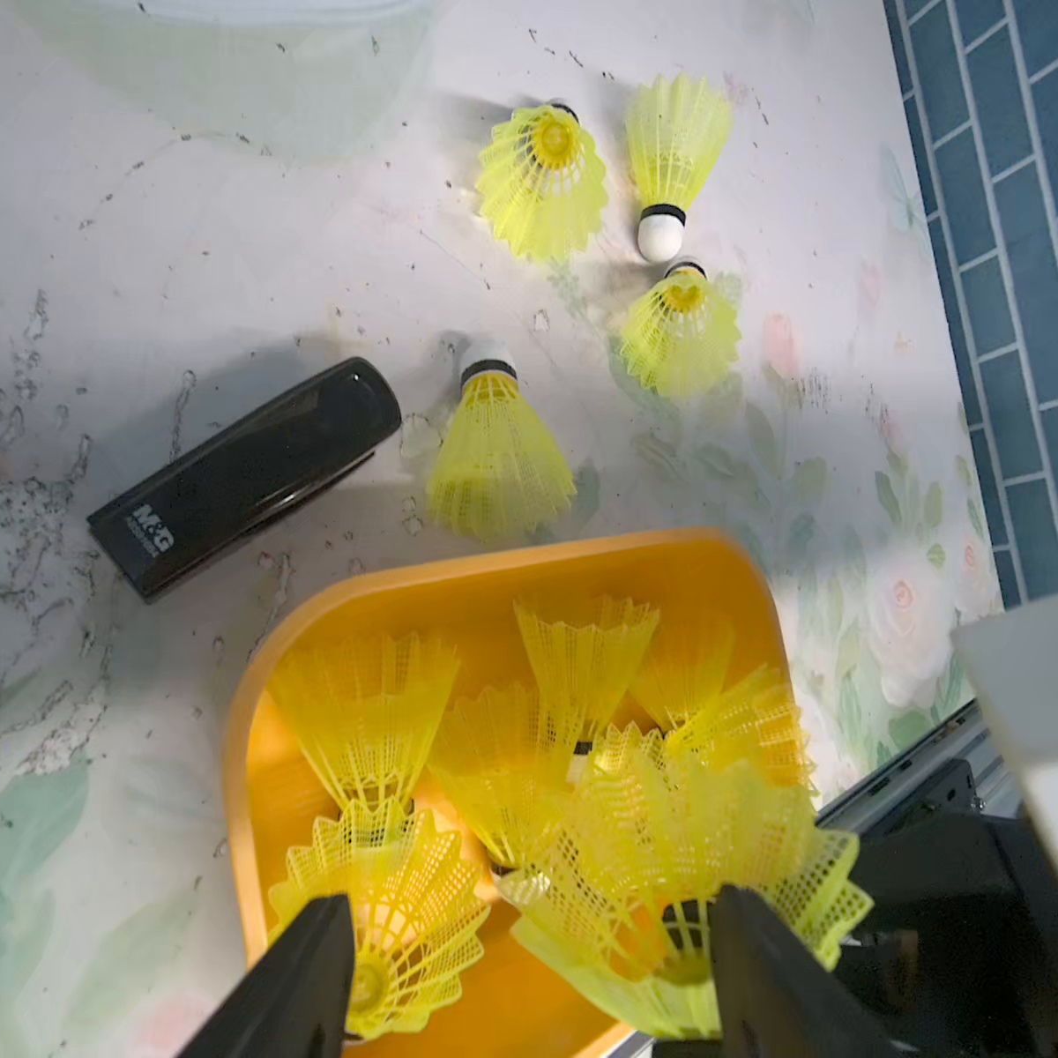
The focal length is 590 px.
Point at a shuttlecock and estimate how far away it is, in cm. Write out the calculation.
Position in the image: (682, 115)
Edges: (628, 149), (705, 182)
Apparent size = sqrt((705 - 628)^2 + (182 - 149)^2) = 84 px
Actual size: about 4.9 cm
Depth = focal length * actual size / apparent size = 590 * 4.9 / 84 = 34.4 cm
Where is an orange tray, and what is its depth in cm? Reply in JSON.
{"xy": [517, 1011], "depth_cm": 21.6}
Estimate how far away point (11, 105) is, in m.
0.197
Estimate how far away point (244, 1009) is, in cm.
6.7
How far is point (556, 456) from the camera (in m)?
0.260
